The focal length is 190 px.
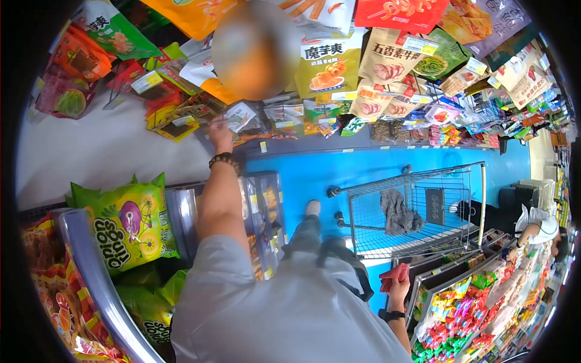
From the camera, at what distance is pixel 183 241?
32.4cm

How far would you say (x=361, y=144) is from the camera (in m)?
1.354

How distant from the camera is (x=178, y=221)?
32.1 centimetres

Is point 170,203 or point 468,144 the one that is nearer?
point 170,203

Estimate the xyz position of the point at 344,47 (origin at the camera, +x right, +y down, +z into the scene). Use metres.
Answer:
(0.099, -0.303, 0.322)

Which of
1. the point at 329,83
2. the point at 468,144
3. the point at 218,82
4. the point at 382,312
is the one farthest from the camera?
the point at 468,144

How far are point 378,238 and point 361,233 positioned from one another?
12.5cm

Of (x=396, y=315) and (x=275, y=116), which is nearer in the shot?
(x=396, y=315)

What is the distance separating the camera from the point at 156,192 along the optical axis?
0.911ft

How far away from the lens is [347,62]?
1.220 feet

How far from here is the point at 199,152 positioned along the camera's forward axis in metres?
1.106

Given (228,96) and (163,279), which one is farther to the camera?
(228,96)

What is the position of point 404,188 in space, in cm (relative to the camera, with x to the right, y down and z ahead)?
(74.1, 2.9, 117.6)

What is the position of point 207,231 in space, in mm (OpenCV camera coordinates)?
(-193, 99, 345)

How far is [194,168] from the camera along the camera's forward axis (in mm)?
1059

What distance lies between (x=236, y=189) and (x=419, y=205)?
1168 mm

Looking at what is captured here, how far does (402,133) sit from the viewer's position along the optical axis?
1.247m

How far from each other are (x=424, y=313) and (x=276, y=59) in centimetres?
170.0

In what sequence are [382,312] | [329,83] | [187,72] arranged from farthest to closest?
[382,312], [329,83], [187,72]

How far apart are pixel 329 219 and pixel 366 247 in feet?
1.934

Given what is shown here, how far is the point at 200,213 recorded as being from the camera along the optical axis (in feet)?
1.202

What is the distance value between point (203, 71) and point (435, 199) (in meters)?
1.268

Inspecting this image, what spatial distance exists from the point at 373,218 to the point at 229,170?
98.3 centimetres
